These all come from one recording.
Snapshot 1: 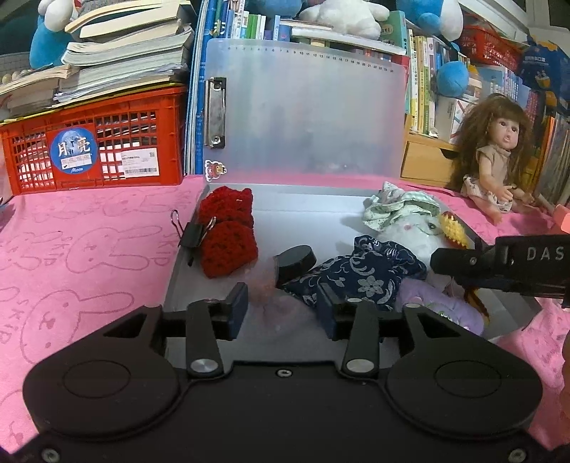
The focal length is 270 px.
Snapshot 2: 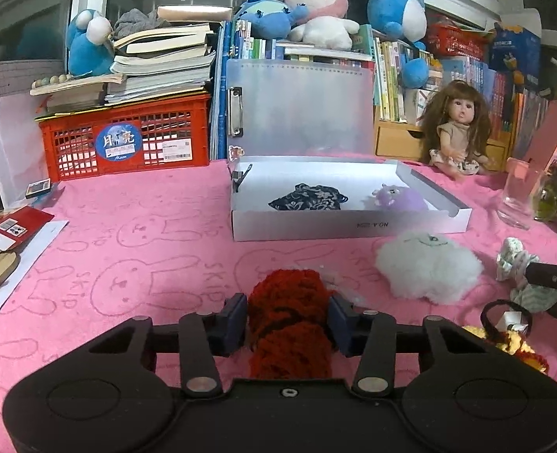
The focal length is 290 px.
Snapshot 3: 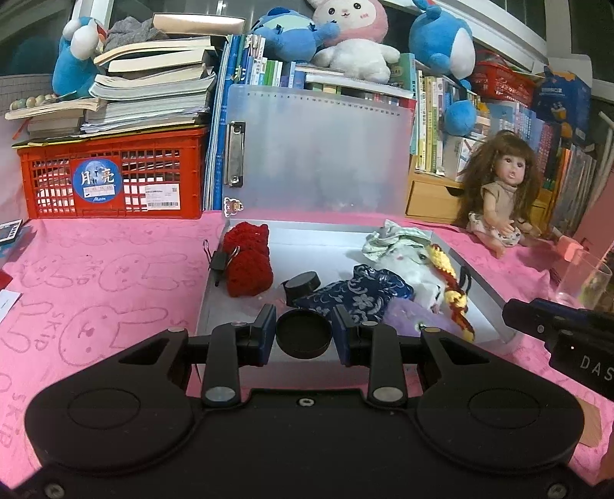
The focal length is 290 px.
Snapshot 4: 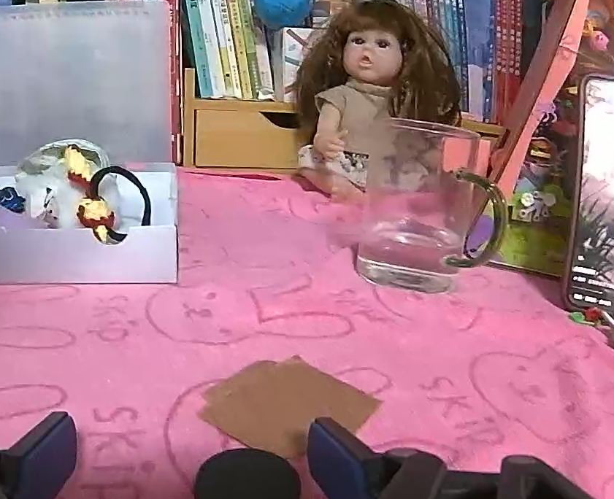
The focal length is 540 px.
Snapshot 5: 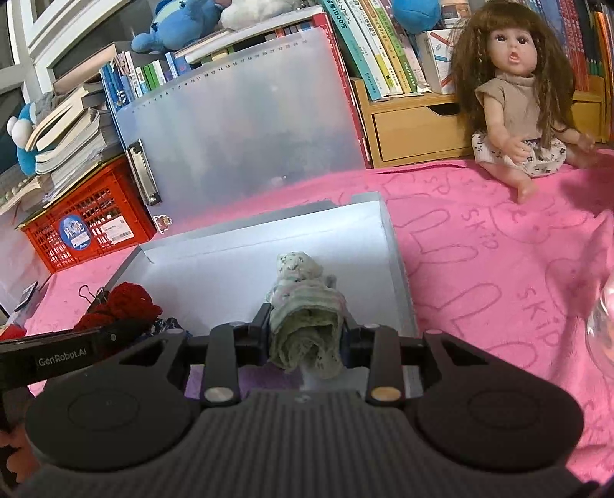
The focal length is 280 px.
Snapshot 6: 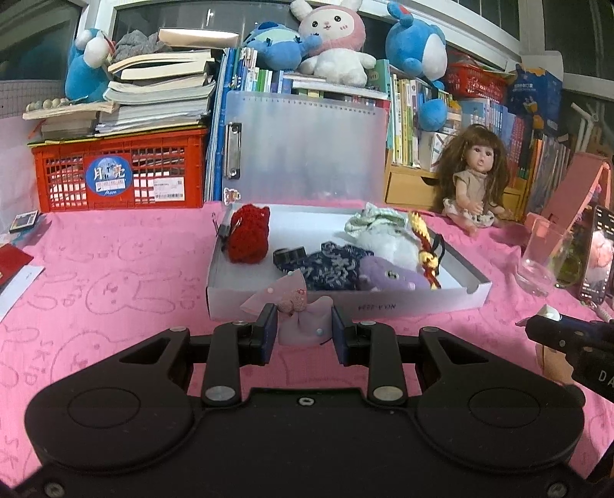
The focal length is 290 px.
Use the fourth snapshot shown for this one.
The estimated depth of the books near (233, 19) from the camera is 67.7cm.
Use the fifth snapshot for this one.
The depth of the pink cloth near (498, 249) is 19.9cm.
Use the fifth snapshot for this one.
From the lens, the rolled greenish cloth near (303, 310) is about 12.8cm away.
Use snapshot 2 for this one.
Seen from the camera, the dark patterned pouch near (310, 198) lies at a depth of 33.1cm.
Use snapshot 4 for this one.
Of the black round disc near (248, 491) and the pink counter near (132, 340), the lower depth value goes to the black round disc.
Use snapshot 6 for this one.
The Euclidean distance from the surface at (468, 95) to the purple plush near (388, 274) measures 66.8cm.
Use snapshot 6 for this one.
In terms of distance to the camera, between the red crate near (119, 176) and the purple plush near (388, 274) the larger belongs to the red crate.
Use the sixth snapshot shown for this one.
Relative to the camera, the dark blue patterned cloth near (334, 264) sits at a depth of 28.7cm.
